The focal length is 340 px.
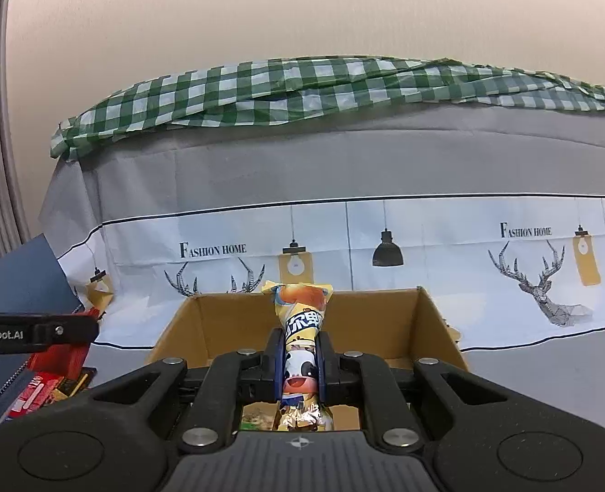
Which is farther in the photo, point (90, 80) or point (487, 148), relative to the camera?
point (90, 80)

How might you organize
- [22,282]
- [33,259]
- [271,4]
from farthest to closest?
[271,4]
[33,259]
[22,282]

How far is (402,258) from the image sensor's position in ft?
1.949

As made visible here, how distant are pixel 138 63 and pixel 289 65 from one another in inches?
15.96

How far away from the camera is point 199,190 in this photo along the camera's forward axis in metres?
0.612

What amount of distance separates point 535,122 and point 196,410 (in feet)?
2.551

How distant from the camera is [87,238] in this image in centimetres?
55.9

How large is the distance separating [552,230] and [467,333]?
318 mm

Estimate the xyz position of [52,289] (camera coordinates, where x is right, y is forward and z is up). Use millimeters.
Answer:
(-446, 483, -72)

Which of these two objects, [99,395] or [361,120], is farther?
[361,120]

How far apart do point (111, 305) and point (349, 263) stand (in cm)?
47.3

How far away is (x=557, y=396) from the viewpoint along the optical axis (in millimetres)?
318

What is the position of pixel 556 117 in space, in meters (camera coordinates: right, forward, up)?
(0.559, 0.556, 0.291)

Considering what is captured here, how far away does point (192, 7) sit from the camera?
641 mm

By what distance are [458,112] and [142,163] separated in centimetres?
62.0

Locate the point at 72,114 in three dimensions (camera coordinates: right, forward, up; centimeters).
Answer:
(-63.0, 72.7, 36.8)

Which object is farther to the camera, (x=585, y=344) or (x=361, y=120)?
(x=361, y=120)

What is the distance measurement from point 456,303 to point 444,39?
604 mm

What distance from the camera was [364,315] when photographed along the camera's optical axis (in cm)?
38.8

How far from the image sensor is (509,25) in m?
0.615

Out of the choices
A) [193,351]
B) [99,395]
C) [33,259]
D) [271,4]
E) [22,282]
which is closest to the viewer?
[99,395]

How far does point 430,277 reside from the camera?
1.907 feet

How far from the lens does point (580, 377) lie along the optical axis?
1.097 feet
